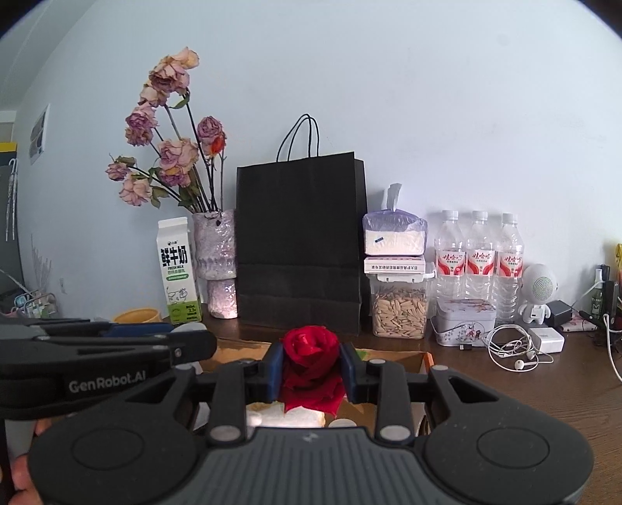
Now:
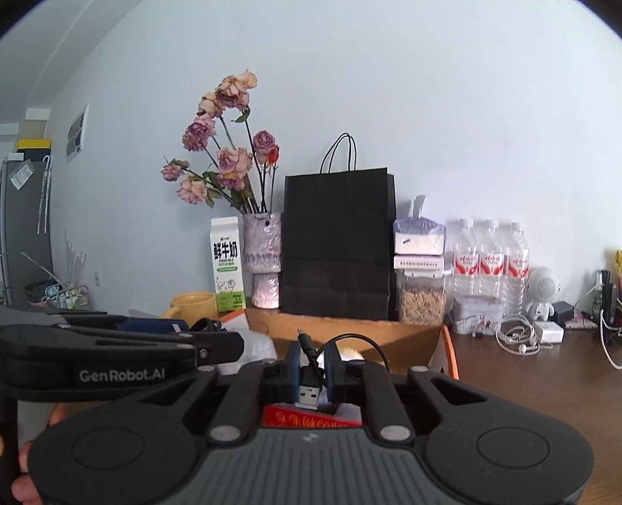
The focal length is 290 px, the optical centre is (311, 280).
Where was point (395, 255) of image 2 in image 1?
[366, 256]
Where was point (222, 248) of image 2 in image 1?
[171, 253]
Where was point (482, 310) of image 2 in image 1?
[471, 318]
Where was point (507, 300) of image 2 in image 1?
[497, 302]
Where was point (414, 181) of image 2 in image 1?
[387, 169]
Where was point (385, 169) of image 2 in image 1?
[352, 154]
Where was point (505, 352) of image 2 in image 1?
[499, 369]
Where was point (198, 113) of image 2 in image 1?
[140, 102]
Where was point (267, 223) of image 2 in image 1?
[218, 223]
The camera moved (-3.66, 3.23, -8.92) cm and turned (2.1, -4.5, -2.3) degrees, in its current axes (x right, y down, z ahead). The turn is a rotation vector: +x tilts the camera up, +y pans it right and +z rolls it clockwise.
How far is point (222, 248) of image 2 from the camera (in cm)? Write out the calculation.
Match in image 1: (171, 253)
Lens distortion: too large to triangulate
Depth by eye ≈ 67.8 cm
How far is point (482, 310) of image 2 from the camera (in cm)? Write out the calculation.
Match in image 1: (471, 318)
Lens distortion: too large to triangulate
Depth by eye ≈ 49.1 cm
